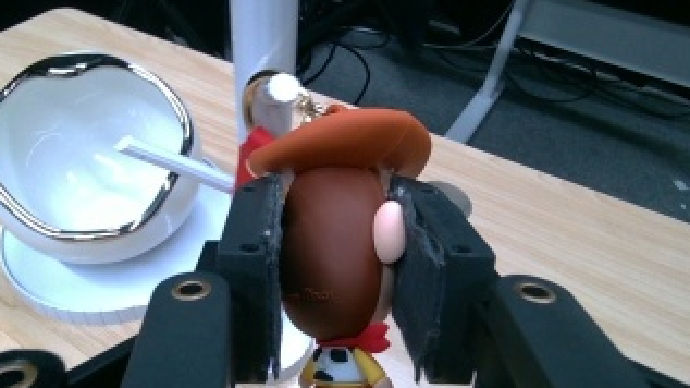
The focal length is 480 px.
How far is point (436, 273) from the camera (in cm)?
7.6
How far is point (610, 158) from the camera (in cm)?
144.9
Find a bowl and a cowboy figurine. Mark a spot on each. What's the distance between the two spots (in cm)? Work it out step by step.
Bowl: at (90, 203), depth ~ 34.3 cm
Cowboy figurine: at (342, 153), depth ~ 10.0 cm
Gap across the image ~ 15.9 cm
Depth gap = 34.3 - 10.0 = 24.3 cm
Distance = sqrt(gap across the image**2 + depth gap**2) = sqrt(15.9**2 + 24.3**2) = 29.0 cm
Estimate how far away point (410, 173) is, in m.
0.117
